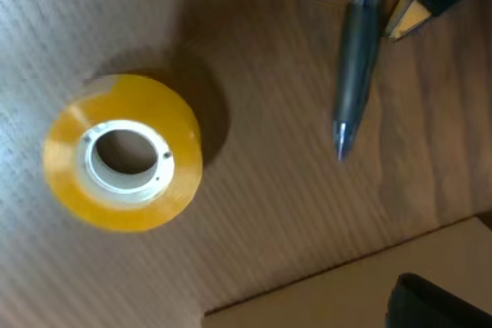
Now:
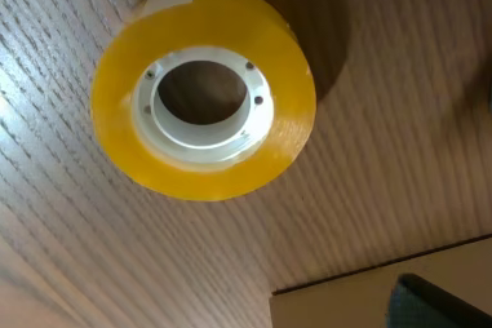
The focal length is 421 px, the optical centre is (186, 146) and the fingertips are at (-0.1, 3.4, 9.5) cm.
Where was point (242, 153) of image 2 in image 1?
[156, 194]
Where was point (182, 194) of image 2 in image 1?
[114, 227]
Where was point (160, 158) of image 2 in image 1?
[98, 200]
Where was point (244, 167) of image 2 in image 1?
[159, 204]
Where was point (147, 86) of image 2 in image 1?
[84, 147]
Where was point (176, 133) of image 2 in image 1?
[109, 181]
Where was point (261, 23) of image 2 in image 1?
[158, 105]
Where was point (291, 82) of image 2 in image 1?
[183, 143]
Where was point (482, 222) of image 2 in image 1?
[358, 245]
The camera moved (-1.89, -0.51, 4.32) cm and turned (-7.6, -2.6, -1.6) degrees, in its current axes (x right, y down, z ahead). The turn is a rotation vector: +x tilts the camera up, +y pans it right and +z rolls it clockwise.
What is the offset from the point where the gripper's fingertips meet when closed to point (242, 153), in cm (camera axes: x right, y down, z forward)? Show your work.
In image 1: (156, 194)
Lens distortion: small
With the camera's turn undone = (156, 194) rotated by (7.6, 2.6, 1.6) degrees = (175, 137)
Shift in x = 175 - 242 = -67 px
Pixels from centre = 175 - 186 = -11 px
Depth = (focal length × move right - pixels from centre × move ahead) / shift = (421 × (-1.89) - (-11) × 4.32) / (-67) = (-795.69 - (-47.52)) / (-67) = -748.17 / (-67) = 11.2 cm
Right of the camera = (x - centre x) × depth / focal length = (242 - 186) × 11.2 / 421 = 1.5 cm
Down from the camera = (y - centre y) × depth / focal length = (153 - 146) × 11.2 / 421 = 0.2 cm
From the fingertips = (right, down, depth) - fingertips = (1.5, 0.2, 11.2) - (-0.1, 3.4, 9.5) = (1.6, -3.2, 1.7) cm
Would the fingertips close on that exact spot? no
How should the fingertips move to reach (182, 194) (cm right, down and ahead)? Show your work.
In image 1: (114, 227)
Lens distortion: small
With the camera's turn undone = (114, 227) rotated by (7.6, 2.6, 1.6) degrees = (133, 168)
Shift in x = 133 - 182 = -49 px
Pixels from centre = 133 - 186 = -53 px
Depth = (focal length × move right - pixels from centre × move ahead) / shift = (421 × (-1.89) - (-53) × 4.32) / (-49) = (-795.69 - (-228.96)) / (-49) = -566.73 / (-49) = 11.6 cm
Right of the camera = (x - centre x) × depth / focal length = (182 - 186) × 11.6 / 421 = -0.1 cm
Down from the camera = (y - centre y) × depth / focal length = (194 - 146) × 11.6 / 421 = 1.3 cm
From the fingertips = (right, down, depth) - fingertips = (-0.1, 1.3, 11.6) - (-0.1, 3.4, 9.5) = (0.0, -2.1, 2.1) cm
Would the fingertips close on that exact spot? no
